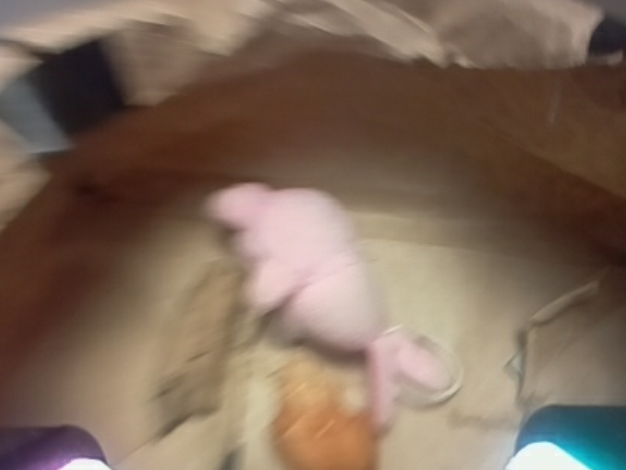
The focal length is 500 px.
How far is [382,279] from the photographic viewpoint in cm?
19.8

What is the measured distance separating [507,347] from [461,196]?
6.1cm

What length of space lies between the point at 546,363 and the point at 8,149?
0.189 meters

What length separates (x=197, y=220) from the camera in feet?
0.696

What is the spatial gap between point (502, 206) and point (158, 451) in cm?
16.2

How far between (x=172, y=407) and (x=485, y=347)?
0.119 m

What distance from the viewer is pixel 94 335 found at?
191mm

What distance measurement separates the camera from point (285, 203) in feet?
0.619

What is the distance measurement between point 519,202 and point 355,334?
86 mm

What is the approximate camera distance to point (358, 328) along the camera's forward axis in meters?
0.178

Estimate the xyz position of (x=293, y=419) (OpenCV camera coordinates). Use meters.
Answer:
(-0.006, 0.061, 0.163)

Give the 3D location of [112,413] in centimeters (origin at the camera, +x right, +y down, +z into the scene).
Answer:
(-7.5, 6.6, 17.8)

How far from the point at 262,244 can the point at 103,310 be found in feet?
0.236

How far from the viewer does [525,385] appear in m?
0.179

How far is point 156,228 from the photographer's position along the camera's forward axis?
8.32 inches

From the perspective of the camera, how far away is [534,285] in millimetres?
196

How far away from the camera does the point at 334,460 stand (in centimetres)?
15.7

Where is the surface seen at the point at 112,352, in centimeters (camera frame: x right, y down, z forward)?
(-7.8, 4.5, 18.8)
